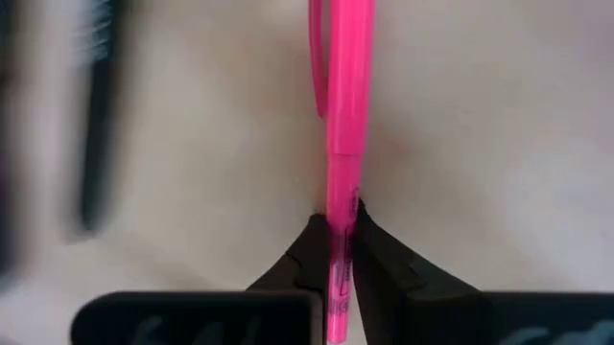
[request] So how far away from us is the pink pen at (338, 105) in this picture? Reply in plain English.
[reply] It's roughly 8.0 centimeters from the lens.
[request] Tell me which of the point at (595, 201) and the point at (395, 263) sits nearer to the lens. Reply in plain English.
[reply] The nearer one is the point at (395, 263).
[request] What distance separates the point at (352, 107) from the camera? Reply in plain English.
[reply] 8.0 centimeters from the camera.
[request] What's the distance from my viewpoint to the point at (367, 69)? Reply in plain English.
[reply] It's roughly 7.8 centimeters from the lens.
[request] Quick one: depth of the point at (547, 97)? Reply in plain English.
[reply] Depth: 7.9 centimeters.
